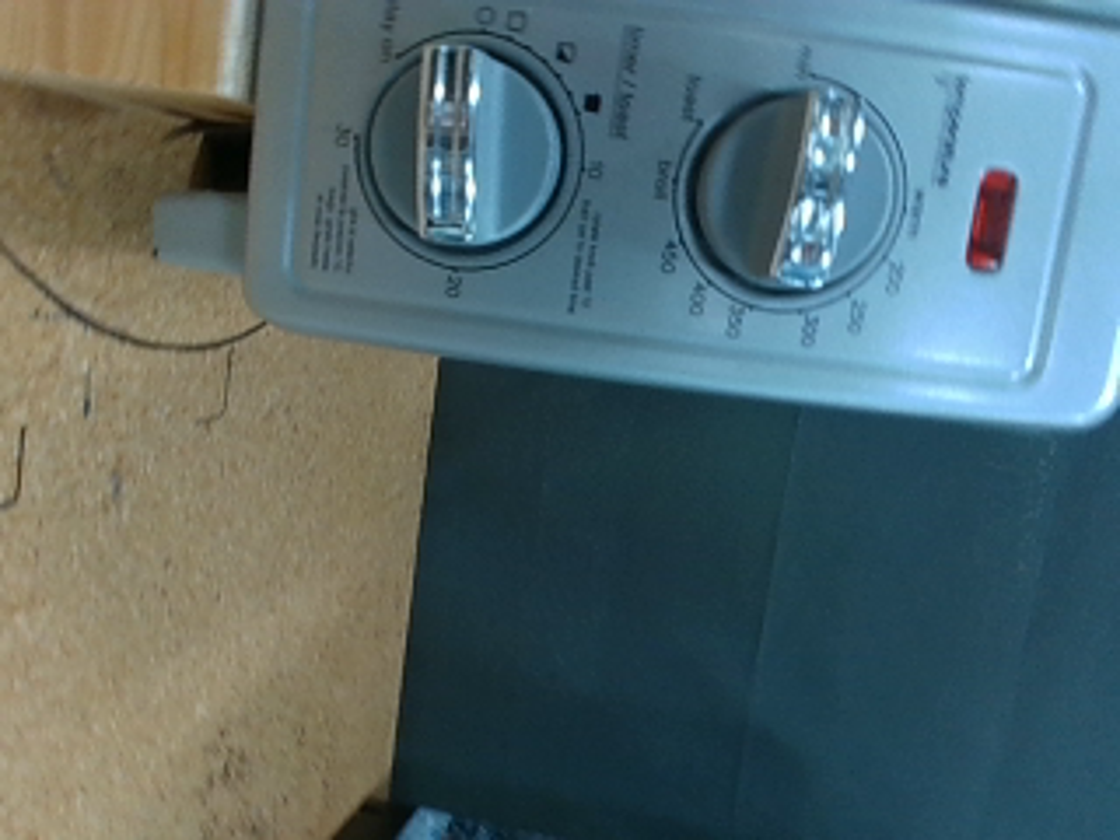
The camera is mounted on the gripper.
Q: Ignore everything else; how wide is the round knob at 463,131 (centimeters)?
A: 3.6 cm
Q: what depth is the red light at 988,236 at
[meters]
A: 0.206 m
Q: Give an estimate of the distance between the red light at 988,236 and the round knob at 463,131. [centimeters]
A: 10.1 cm
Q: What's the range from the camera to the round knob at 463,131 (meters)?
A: 0.185 m
